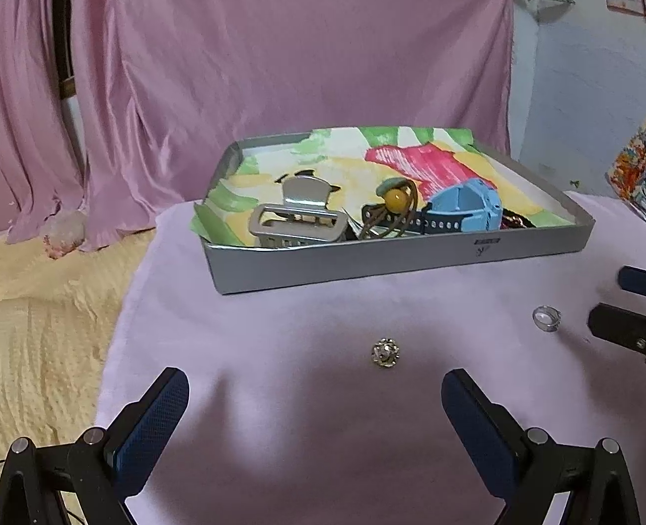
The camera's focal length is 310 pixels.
the surface at (401, 414) distance from lens: 12 centimeters
depth at the surface at (457, 146): 38 centimeters
the surface at (299, 220) camera distance: 20 centimeters
lens-to-surface at (506, 335) distance: 16 centimeters
